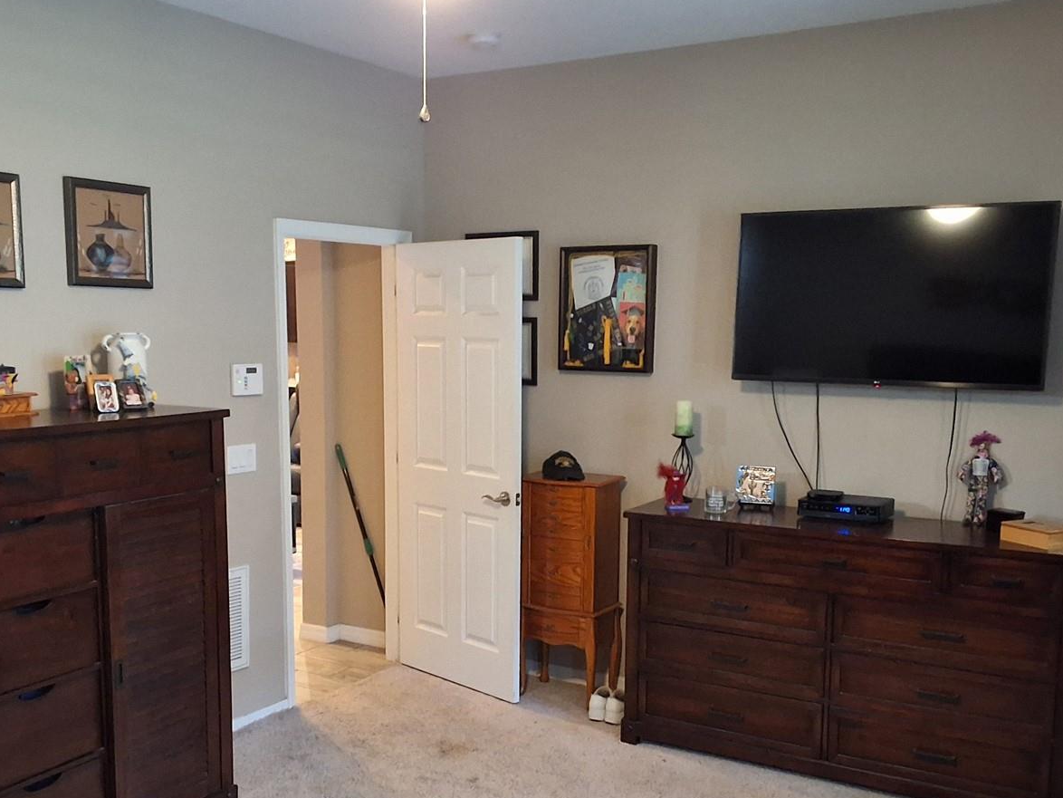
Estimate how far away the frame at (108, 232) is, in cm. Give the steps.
Endpoints: (108, 181), (108, 287)
Actual size ≈ 37.4 cm
Size in the image = 287 - 181 = 106 px
Focal length ≈ 1170 px
Distance = focal length · actual size / size in the image = 1170 · 37.4 / 106 = 412.8 cm
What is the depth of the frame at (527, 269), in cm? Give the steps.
Endpoints: (464, 238), (539, 238)
Actual size ≈ 35.7 cm
Size in the image = 539 - 464 = 75 px
Distance = focal length · actual size / size in the image = 1170 · 35.7 / 75 = 556.9 cm
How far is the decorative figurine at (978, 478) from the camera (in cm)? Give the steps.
Endpoints: (977, 433), (985, 523)
Actual size ≈ 33.6 cm
Size in the image = √((985 - 977)² + (523 - 433)²) = 90 px
Distance = focal length · actual size / size in the image = 1170 · 33.6 / 90 = 436.8 cm
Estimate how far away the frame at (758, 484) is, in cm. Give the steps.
Endpoints: (756, 465), (756, 508)
Actual size ≈ 17.3 cm
Size in the image = 508 - 465 = 43 px
Distance = focal length · actual size / size in the image = 1170 · 17.3 / 43 = 470.7 cm
